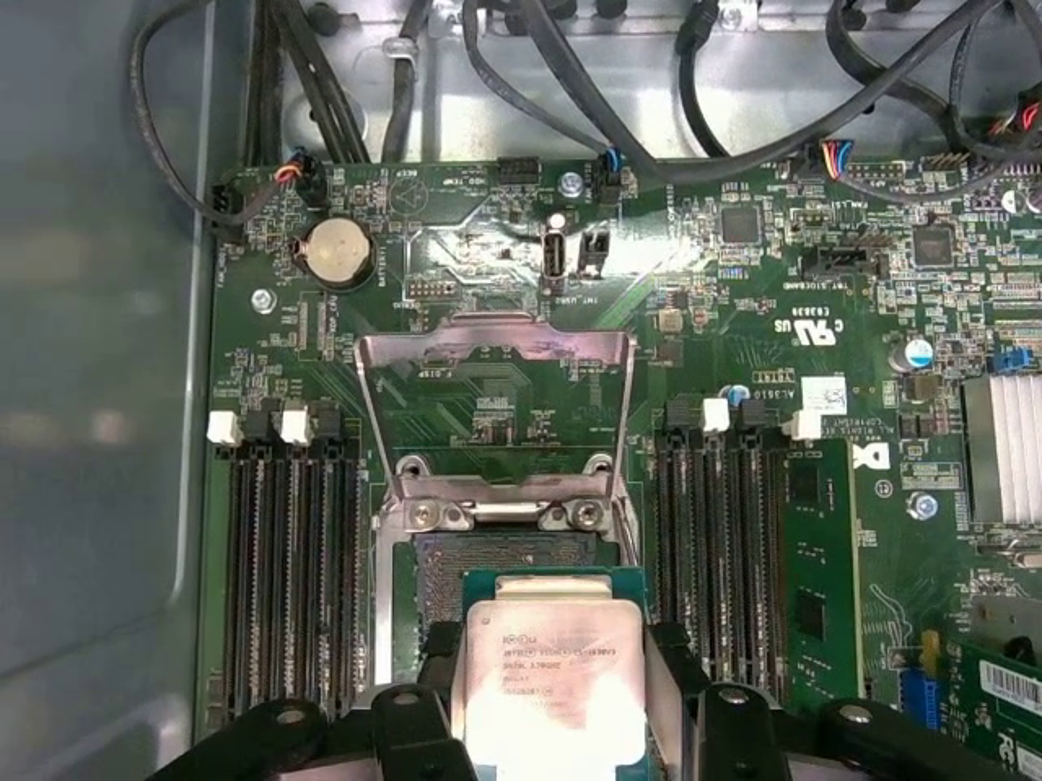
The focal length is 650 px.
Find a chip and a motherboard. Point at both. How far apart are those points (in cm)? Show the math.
Chip: pixel (932, 239), depth ≈ 19.5 cm
Motherboard: pixel (710, 386), depth ≈ 19.2 cm
Offset in the image plane ≈ 8.2 cm
Depth offset = 19.5 - 19.2 = 0.3 cm
Straight-line distance = √(offset in the image plane² + depth offset²) = √(8.2² + 0.3²) = 8.2 cm
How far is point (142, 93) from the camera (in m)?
0.162
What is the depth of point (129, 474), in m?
0.161
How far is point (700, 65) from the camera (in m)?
0.217
